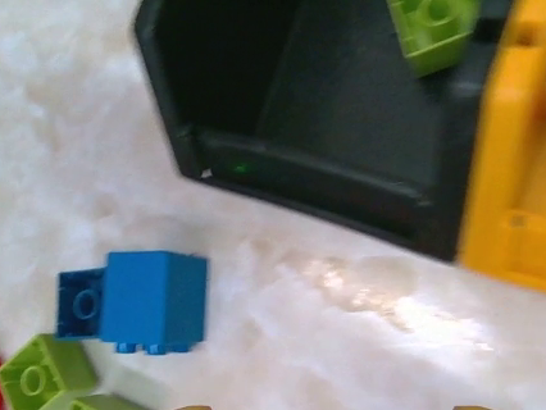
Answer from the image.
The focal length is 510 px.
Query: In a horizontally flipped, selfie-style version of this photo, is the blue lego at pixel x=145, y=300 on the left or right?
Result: Right
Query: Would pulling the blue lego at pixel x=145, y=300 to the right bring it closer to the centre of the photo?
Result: Yes
